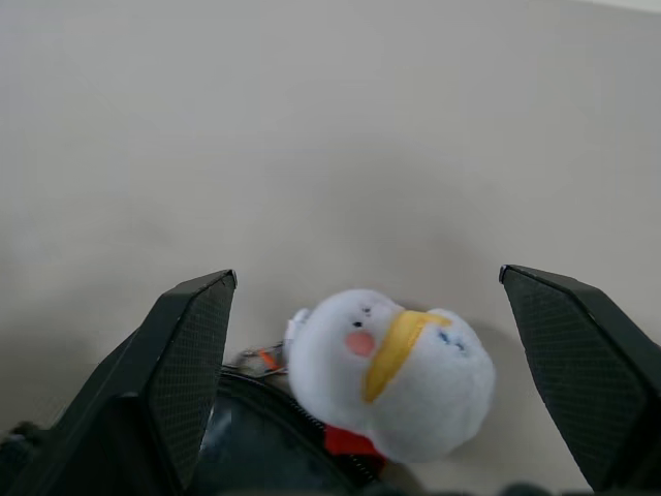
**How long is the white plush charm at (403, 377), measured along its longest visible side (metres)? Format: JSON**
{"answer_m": 0.072}

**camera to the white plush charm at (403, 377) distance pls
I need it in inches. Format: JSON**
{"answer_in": 5.0}

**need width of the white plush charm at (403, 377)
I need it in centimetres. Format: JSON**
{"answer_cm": 4.5}

